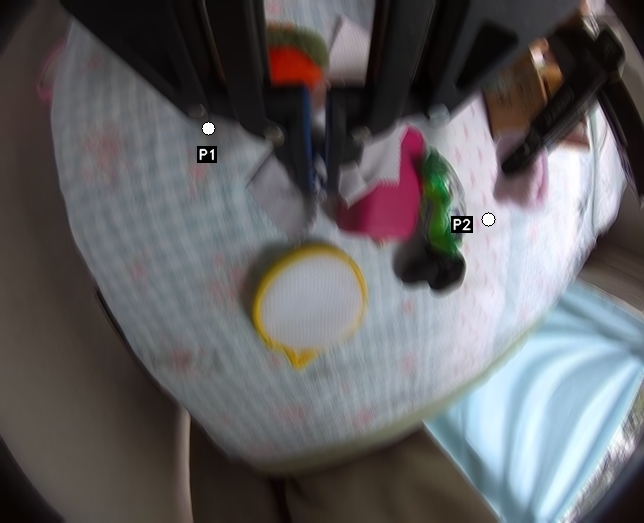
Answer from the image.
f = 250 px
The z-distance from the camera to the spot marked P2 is 30.1 centimeters.
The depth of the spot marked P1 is 16.7 centimeters.
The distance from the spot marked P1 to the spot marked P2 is 36.5 centimeters.
